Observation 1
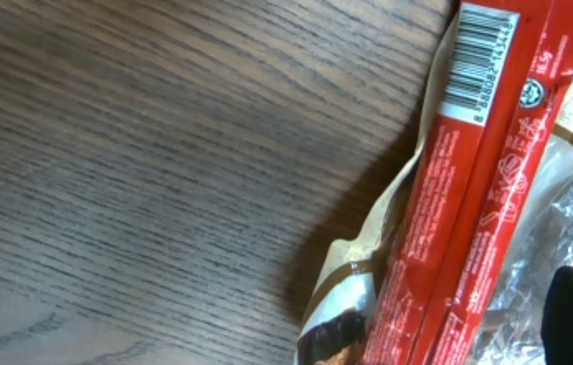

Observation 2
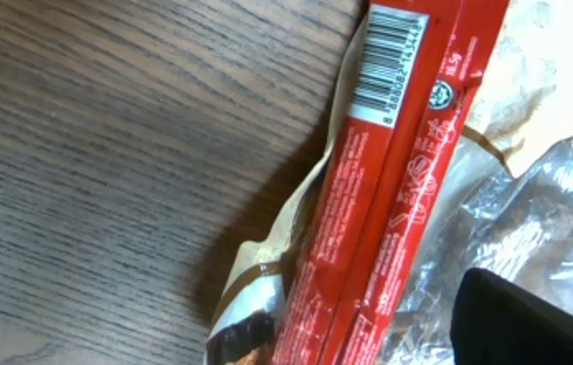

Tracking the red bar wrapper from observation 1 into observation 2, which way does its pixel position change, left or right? left
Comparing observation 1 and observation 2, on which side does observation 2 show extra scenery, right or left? right
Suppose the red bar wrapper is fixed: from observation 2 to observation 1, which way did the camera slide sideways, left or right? left
